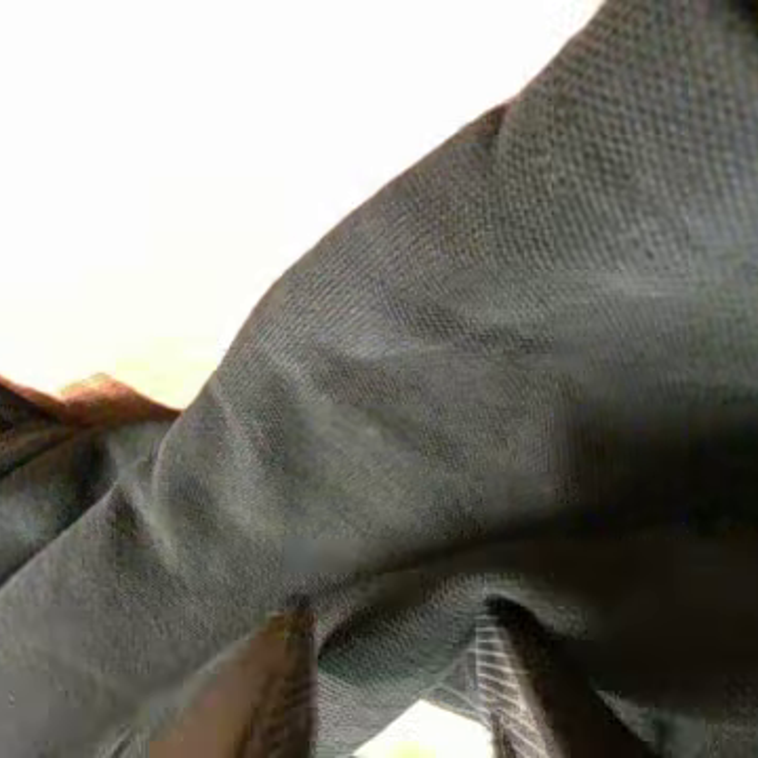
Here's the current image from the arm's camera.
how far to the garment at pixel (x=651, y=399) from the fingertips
Approx. 4.5 centimeters
